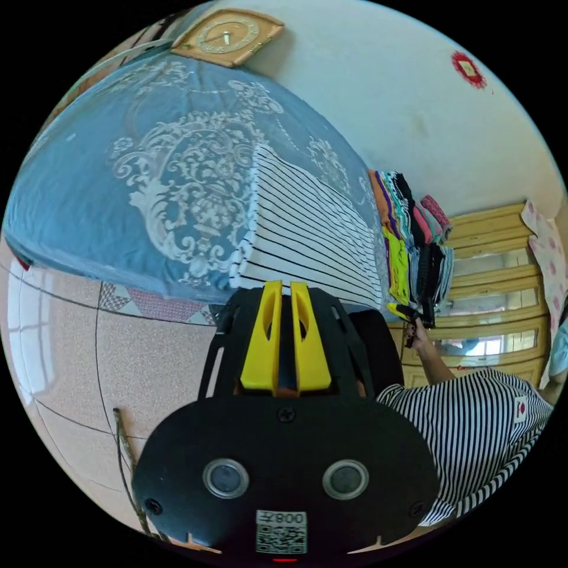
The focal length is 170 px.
(1) Estimate, in the real 3D scene, the distance from point (374, 277) to point (318, 252).
Solution: approx. 0.456m
(2) Estimate, in the real 3D scene, the distance from point (190, 396) to point (354, 199).
Solution: approx. 1.449m
(3) Estimate, in the real 3D scene, the distance from point (419, 302) to point (186, 354).
Solution: approx. 1.873m
(4) What's the camera's distance to point (281, 152)?
Solution: approx. 0.468m
(5) Work out whether point (419, 302) or point (354, 199) is the more distant one.
Solution: point (419, 302)
(6) what's the gap in depth from point (318, 252) to point (186, 354)
Solution: approx. 0.305m
(7) Estimate the camera's range to point (190, 396).
Solution: approx. 0.767m
